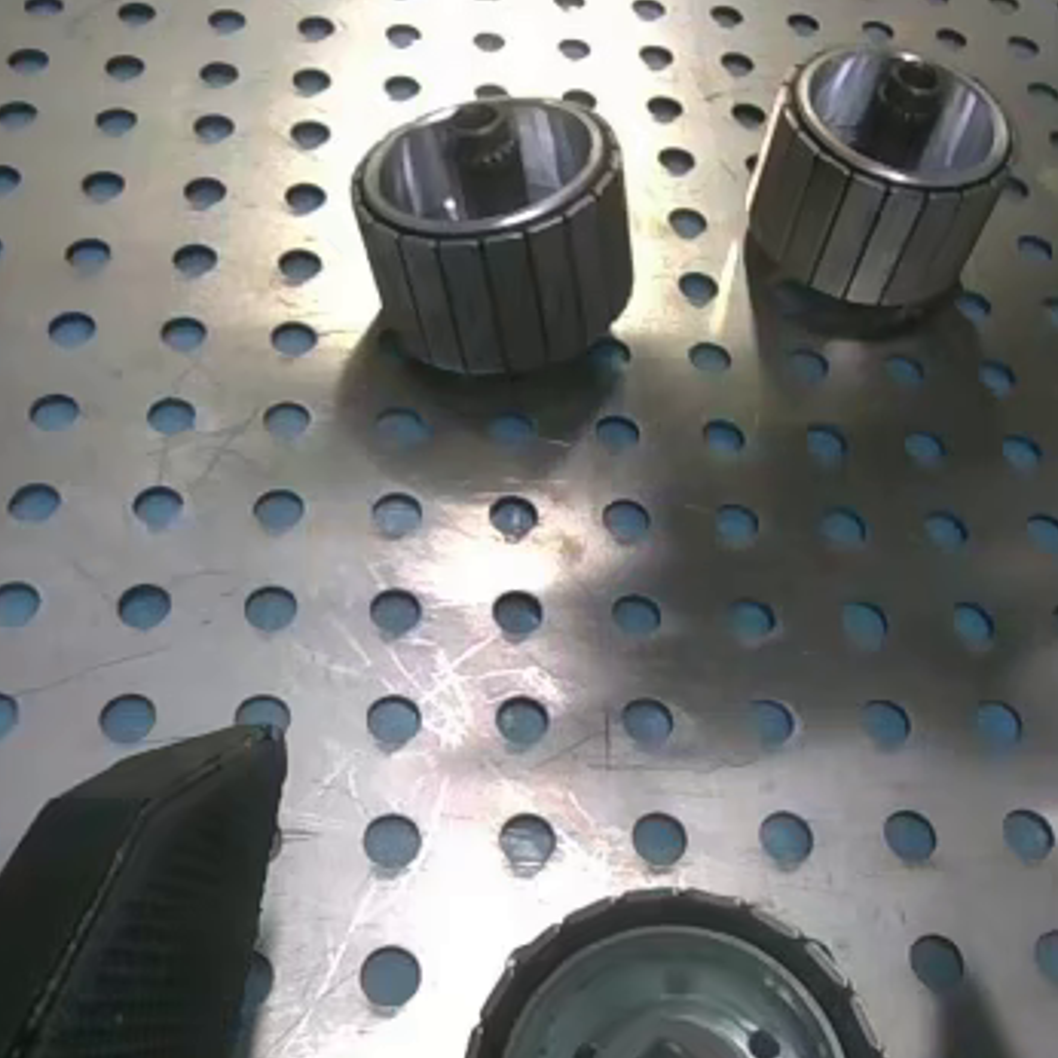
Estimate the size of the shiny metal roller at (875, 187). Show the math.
Physical size ≈ 3.7 cm
Endpoints: (839, 299), (920, 55)
Size in pixels = sqrt((920 - 839)^2 + (299 - 55)^2) = 257 px
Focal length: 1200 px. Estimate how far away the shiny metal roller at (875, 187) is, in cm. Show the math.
Distance from the camera = focal length * physical size / size in pixels = 1200 * 3.7 / 257 = 17.3 cm
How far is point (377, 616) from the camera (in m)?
0.144
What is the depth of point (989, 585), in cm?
15.8
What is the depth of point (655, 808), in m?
0.136
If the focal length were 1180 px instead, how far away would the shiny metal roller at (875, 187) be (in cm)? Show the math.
Distance from the camera = focal length * physical size / size in pixels = 1180 * 3.7 / 257 = 17.0 cm
